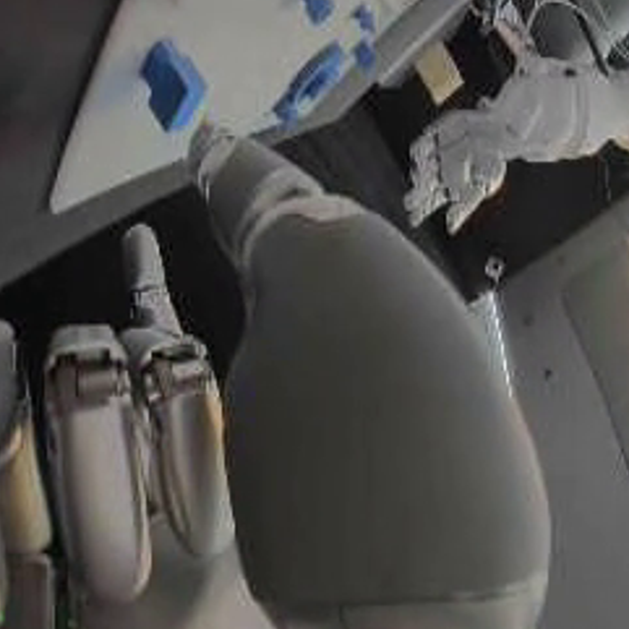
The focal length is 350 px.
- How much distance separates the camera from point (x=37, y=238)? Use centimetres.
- 16.0 centimetres.
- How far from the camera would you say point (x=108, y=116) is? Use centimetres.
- 12.7 centimetres.
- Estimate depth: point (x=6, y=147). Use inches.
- 3.7 inches.
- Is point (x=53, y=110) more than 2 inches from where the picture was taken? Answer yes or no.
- Yes.
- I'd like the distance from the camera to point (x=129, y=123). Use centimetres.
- 14.5 centimetres.
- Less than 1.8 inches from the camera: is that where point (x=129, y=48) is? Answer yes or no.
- No.
